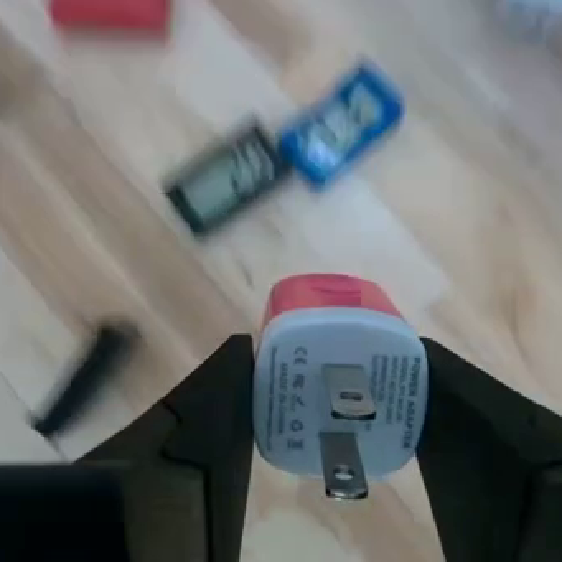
Looking at the red-and-white plug adapter at (341,365) and the blue rectangle at (335,132), the one further back is the blue rectangle.
To grasp the blue rectangle at (335,132), the gripper must open about 3.6 cm.
The length of the blue rectangle at (335,132) is about 7.1 cm.
The vector from the red-and-white plug adapter at (341,365) to the blue rectangle at (335,132) has a length of 21.5 cm.
